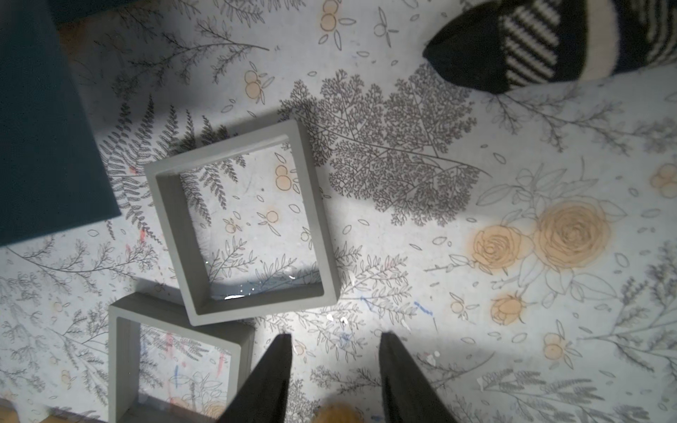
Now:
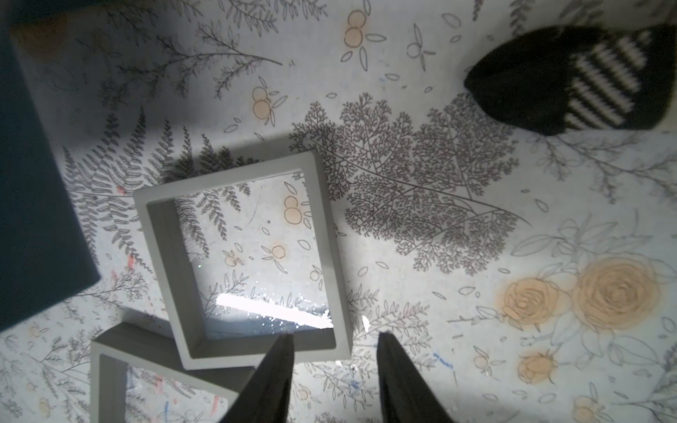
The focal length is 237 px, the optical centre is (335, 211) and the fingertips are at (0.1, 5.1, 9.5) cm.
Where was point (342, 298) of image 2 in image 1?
[329, 254]
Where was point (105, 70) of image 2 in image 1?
[119, 65]
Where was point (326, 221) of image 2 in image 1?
[312, 185]
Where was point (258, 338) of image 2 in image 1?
[257, 295]
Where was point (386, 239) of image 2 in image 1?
[365, 198]
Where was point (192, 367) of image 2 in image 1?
[199, 323]
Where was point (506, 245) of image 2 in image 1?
[471, 196]
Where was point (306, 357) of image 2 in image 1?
[299, 306]
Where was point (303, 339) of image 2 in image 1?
[295, 293]
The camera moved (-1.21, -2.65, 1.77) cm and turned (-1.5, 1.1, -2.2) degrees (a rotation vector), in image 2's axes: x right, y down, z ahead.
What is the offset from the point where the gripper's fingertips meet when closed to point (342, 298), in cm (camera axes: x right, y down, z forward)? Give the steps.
Match in image 1: (329, 254)
Lens distortion: small
Corrected for the turn = (329, 254) rotated by (1.5, -1.1, 2.2) degrees = (323, 247)
Disparity in y = 247 − 298 = -51 px
Pixels from centre = 247 − 211 = 36 px
Depth = (focal length × move down − pixels from centre × move ahead) / disparity = (237 × (-2.65) − 36 × 1.77) / (-51) = (-628.05 − 63.72) / (-51) = -691.77 / (-51) = 13.6 cm
Right of the camera ≈ 0.4 cm
Down from the camera ≈ 4.6 cm
From the fingertips = (right, down, depth) − fingertips = (0.4, 4.6, 13.6) − (0.1, 5.1, 9.5) = (0.3, -0.5, 4.1) cm
Between the fingers? no
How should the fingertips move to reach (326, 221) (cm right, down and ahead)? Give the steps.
Match in image 1: (312, 185)
Lens distortion: small
Corrected for the turn = (312, 185) rotated by (1.5, -1.1, 2.2) degrees = (308, 178)
Disparity in y = 178 − 221 = -43 px
Pixels from centre = 178 − 211 = -33 px
Depth = (focal length × move down − pixels from centre × move ahead) / disparity = (237 × (-2.65) − (-33) × 1.77) / (-43) = (-628.05 − (-58.41)) / (-43) = -569.64 / (-43) = 13.2 cm
Right of the camera = (x − centre x) × depth / focal length = (326 − 335) × 13.2 / 237 = -0.5 cm
Down from the camera = (y − centre y) × depth / focal length = (221 − 211) × 13.2 / 237 = 0.6 cm
From the fingertips = (right, down, depth) − fingertips = (-0.5, 0.6, 13.2) − (0.1, 5.1, 9.5) = (-0.6, -4.5, 3.7) cm
Between the fingers? no
